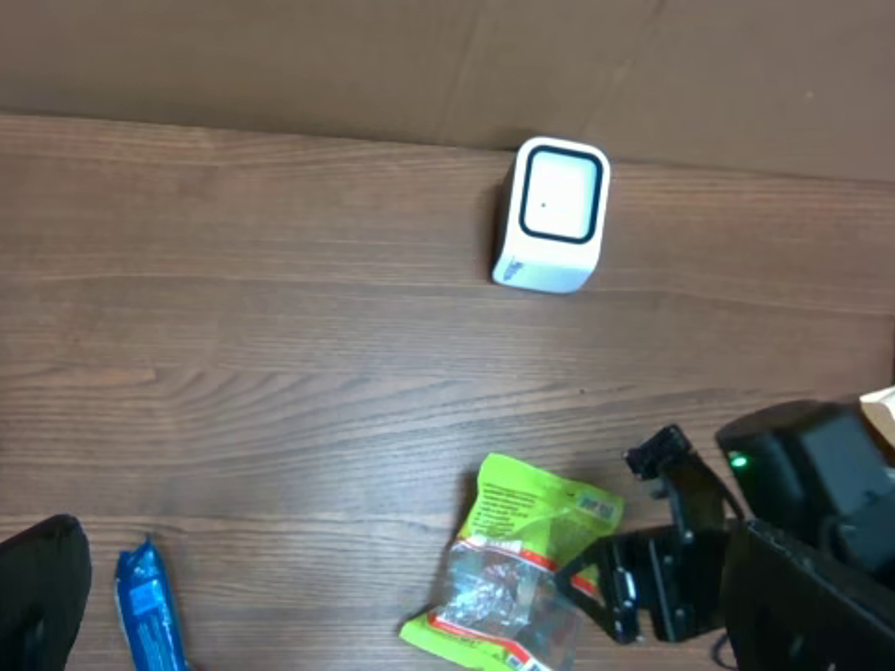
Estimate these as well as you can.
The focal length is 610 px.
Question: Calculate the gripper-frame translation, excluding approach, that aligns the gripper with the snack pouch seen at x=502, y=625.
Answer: 81 millimetres to the right / 351 millimetres down

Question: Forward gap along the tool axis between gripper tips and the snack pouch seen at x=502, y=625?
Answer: 264 millimetres

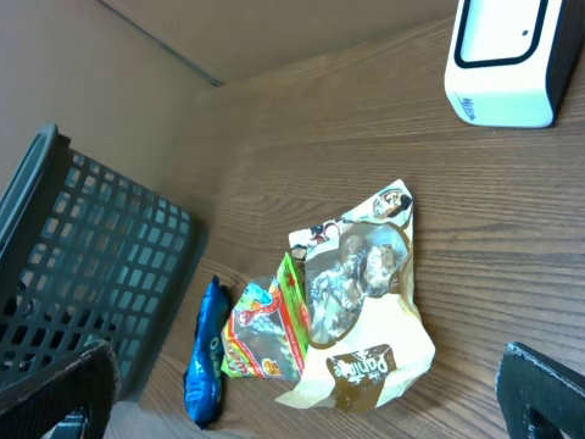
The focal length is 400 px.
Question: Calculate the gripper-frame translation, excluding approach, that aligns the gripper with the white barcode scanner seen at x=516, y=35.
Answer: 168 millimetres to the right / 73 millimetres up

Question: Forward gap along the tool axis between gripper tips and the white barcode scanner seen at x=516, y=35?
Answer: 276 millimetres

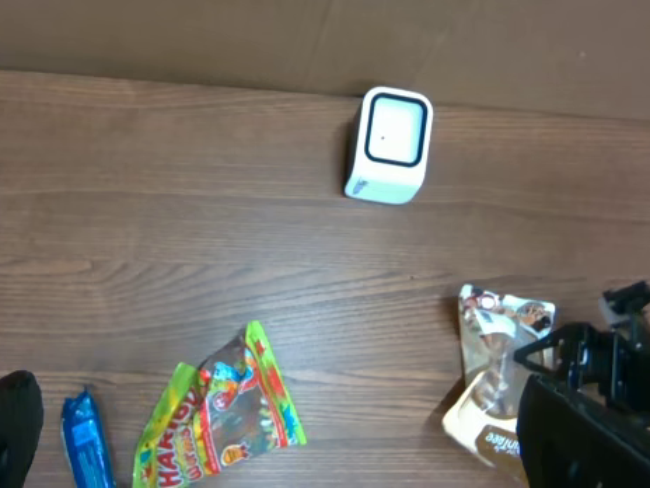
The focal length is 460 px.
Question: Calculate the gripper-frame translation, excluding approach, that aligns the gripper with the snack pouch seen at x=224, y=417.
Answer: 51 millimetres to the left / 282 millimetres down

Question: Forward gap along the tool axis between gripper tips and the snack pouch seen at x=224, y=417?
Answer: 251 millimetres

